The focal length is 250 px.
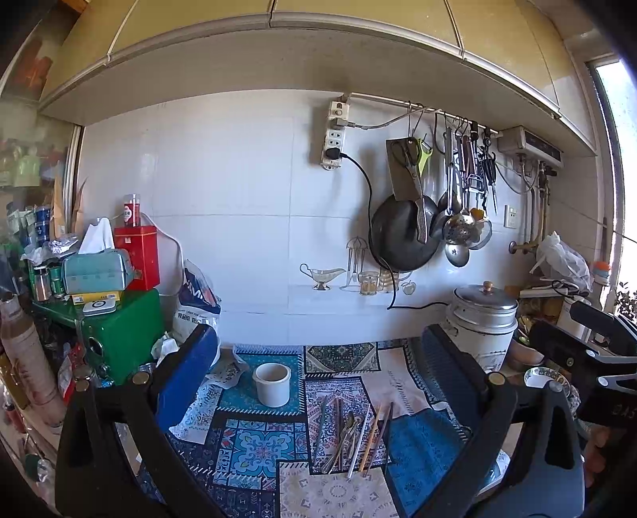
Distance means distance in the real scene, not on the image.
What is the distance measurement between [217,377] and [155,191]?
59.5cm

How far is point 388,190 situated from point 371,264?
0.742 feet

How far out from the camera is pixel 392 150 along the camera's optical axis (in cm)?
60.3

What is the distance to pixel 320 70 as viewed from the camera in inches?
19.10

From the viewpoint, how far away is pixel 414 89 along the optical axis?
51.2 cm

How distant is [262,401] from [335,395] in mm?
200

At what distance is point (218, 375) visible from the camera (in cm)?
61.4

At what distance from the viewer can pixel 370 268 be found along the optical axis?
0.73 meters

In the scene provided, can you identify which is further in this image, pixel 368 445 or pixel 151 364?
pixel 151 364

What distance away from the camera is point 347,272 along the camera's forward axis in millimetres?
723

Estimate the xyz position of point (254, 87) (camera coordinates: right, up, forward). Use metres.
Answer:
(-0.187, 0.494, 0.574)

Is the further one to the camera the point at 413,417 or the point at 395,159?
the point at 395,159

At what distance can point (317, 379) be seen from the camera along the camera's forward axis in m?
0.67

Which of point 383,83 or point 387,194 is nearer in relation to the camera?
point 383,83

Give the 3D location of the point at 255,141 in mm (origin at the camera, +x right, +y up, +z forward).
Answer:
(-180, 329, 626)

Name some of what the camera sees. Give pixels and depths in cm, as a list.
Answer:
- patterned desk [254,442]: 41.2 cm
- utensils [348,433]: 45.2 cm
- white cup [272,383]: 51.3 cm

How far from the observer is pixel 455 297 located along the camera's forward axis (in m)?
0.65

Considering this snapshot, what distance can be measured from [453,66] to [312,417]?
89.4 centimetres
